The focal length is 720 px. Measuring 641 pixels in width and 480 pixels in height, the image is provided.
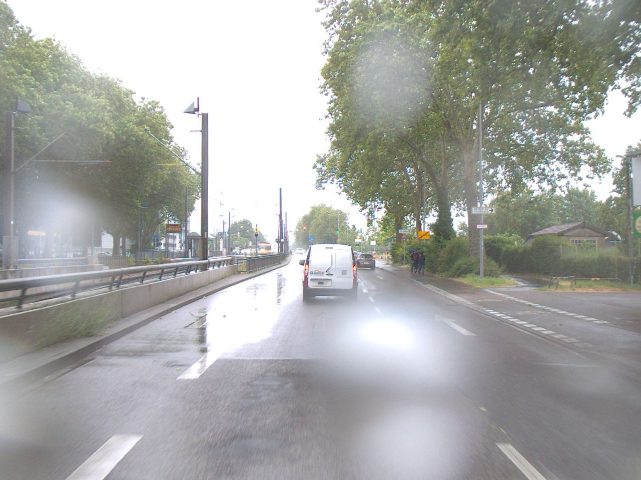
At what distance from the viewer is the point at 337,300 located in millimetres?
21788

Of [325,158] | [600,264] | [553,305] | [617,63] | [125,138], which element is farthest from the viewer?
[325,158]

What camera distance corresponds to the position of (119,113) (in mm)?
72273

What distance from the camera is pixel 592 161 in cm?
4251

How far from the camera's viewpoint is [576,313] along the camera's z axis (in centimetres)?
1849

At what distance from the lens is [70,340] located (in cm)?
1100

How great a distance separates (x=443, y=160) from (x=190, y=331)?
39.4m

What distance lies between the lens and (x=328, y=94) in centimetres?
5282

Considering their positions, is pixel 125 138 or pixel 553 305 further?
pixel 125 138

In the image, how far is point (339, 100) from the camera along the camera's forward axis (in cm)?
4424

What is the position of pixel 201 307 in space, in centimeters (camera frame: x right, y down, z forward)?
(-315, 169, 1909)

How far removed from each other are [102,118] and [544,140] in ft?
116

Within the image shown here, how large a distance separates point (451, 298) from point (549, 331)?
11.2 meters

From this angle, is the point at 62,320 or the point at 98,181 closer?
the point at 62,320

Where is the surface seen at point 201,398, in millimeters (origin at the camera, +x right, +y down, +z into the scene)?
(-1219, 1550, 7389)

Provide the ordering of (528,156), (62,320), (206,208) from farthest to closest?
(528,156), (206,208), (62,320)

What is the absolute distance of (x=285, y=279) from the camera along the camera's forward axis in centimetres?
2176

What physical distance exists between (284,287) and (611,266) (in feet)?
63.7

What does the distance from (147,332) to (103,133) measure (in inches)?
1869

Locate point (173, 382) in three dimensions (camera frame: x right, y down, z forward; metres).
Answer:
(-1.69, 1.57, 8.31)

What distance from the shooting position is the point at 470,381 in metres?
8.71

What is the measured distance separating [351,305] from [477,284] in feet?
44.8

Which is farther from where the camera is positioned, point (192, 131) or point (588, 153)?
point (588, 153)
